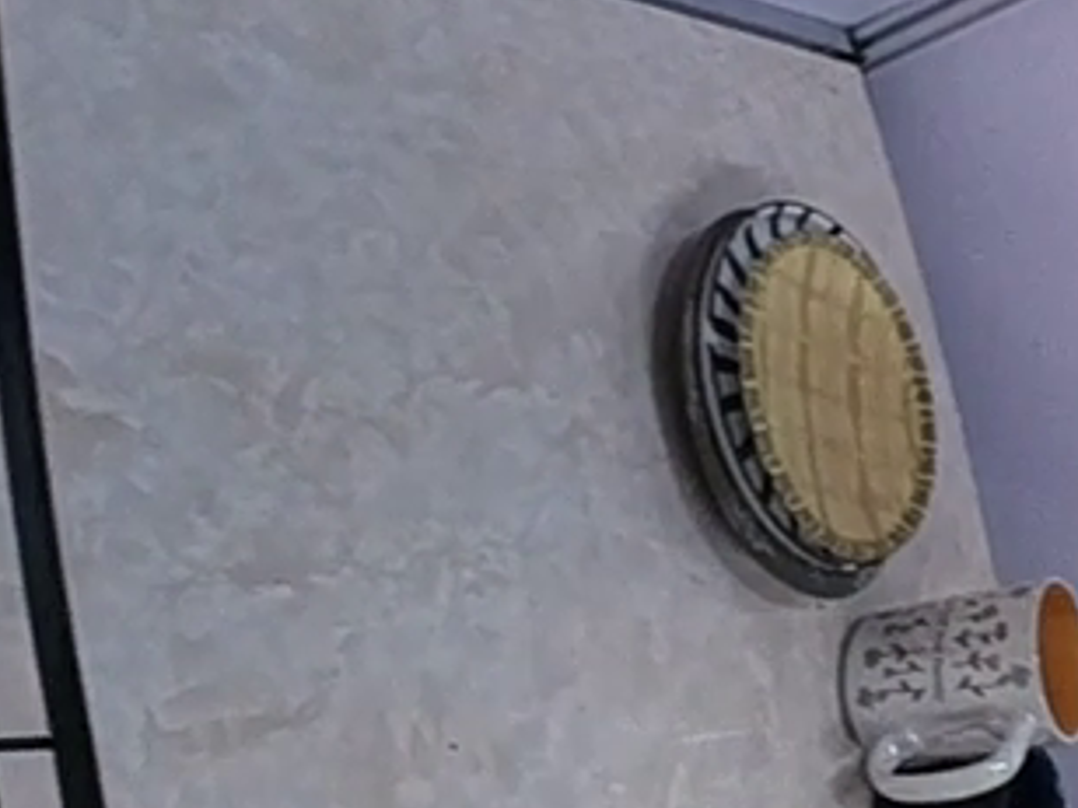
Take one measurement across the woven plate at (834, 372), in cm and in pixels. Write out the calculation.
True size ~ 17.9 cm
Opposite edges: (805, 232), (871, 561)
Size in the image = sqrt((871 - 805)**2 + (561 - 232)**2) = 336 px
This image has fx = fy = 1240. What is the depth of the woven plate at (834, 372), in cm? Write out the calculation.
Distance from the camera = focal length * true size / size in the image = 1240 * 17.9 / 336 = 66.1 cm
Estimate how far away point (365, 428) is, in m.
0.467
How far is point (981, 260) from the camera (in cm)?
86.8
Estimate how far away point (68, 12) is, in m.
0.431
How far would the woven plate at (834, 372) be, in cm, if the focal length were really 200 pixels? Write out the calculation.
Distance from the camera = focal length * true size / size in the image = 200 * 17.9 / 336 = 10.7 cm
